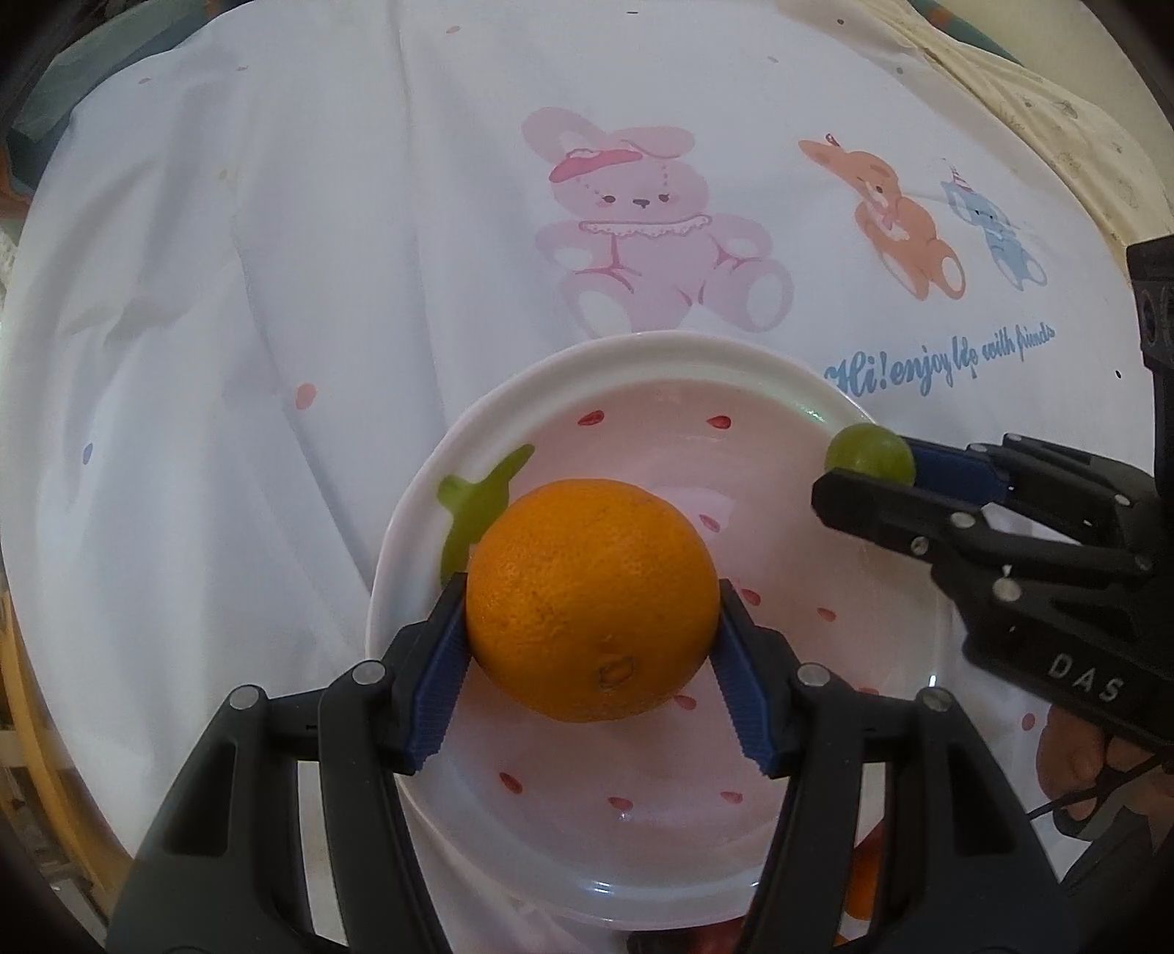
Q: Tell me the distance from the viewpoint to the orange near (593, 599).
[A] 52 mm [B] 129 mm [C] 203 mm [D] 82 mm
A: D
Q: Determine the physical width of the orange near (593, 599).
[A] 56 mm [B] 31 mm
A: A
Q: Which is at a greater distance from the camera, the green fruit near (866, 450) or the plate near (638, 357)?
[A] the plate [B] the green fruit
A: A
